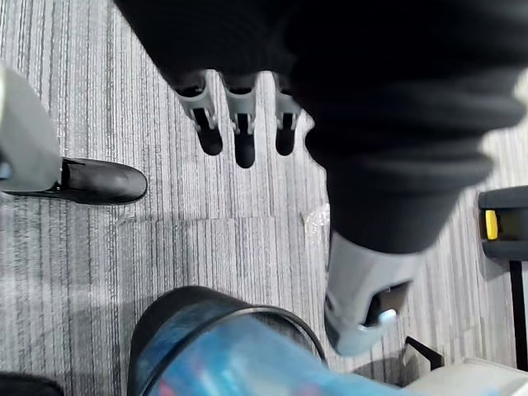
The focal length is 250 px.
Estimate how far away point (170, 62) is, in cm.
6.9
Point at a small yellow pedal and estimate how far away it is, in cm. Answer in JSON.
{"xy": [492, 226], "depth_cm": 107.0}
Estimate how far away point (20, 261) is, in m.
0.345
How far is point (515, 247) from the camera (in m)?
1.014
